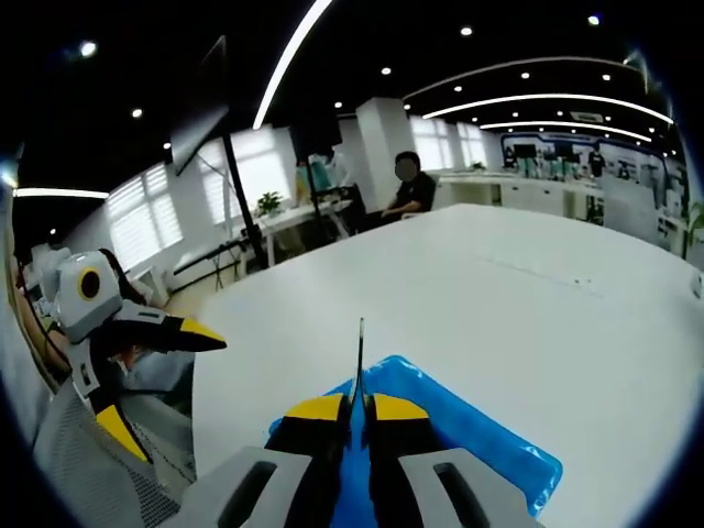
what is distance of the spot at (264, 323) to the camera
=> 38.2 centimeters
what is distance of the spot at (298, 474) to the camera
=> 4.3 centimeters
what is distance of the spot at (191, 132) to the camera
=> 55.3 centimeters
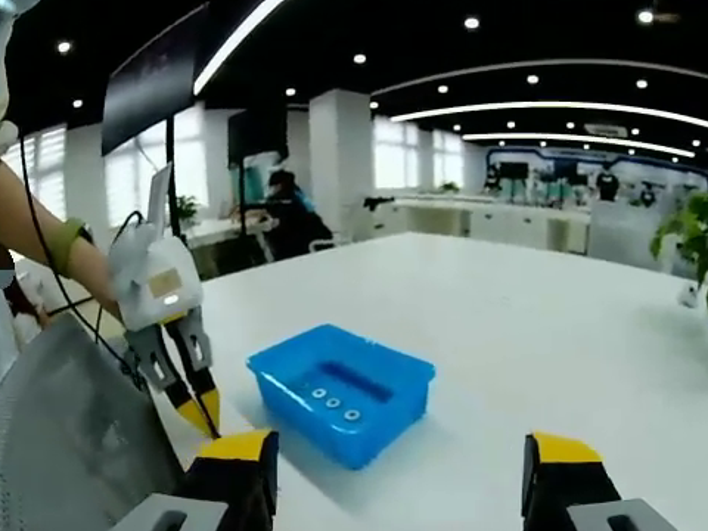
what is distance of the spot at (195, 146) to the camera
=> 372.7 centimeters
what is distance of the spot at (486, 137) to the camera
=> 521.1 centimeters
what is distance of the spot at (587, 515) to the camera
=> 5.2 centimeters
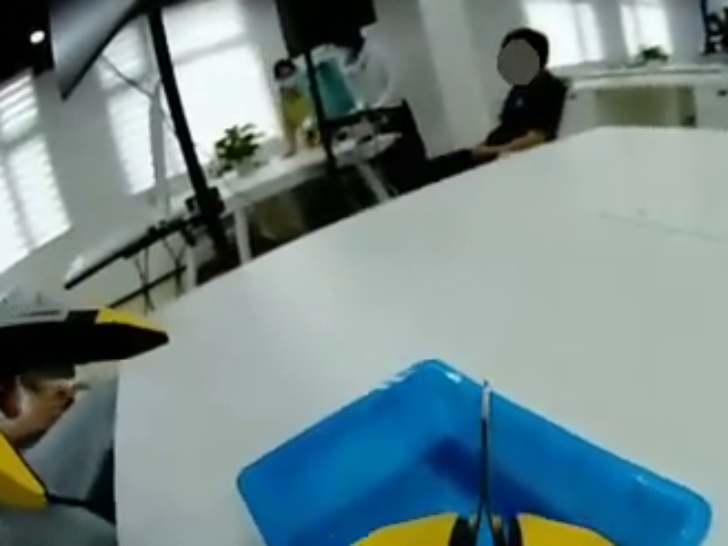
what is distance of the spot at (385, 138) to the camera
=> 226.8 centimeters
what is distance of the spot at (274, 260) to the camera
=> 73.0 centimeters
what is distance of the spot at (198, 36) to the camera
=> 373.7 centimeters
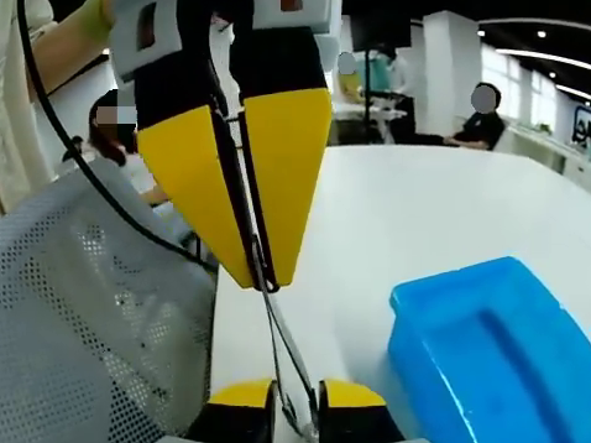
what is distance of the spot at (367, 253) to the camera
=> 25.7 centimeters
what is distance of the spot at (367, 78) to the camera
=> 150.2 centimeters
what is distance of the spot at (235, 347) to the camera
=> 16.7 centimeters
